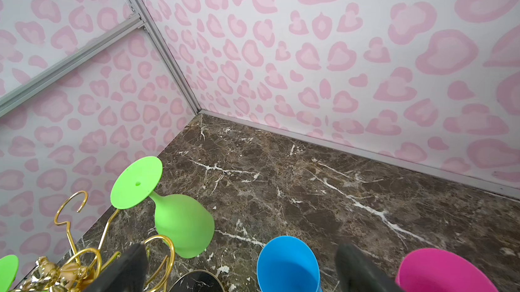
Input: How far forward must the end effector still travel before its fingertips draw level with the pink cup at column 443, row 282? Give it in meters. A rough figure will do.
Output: The pink cup at column 443, row 282: 0.09 m.
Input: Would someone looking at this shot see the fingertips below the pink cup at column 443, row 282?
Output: No.
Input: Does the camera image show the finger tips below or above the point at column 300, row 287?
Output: In the camera image, the finger tips are above the point at column 300, row 287.
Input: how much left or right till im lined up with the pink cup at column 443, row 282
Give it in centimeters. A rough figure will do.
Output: For the pink cup at column 443, row 282: 25 cm to the right.
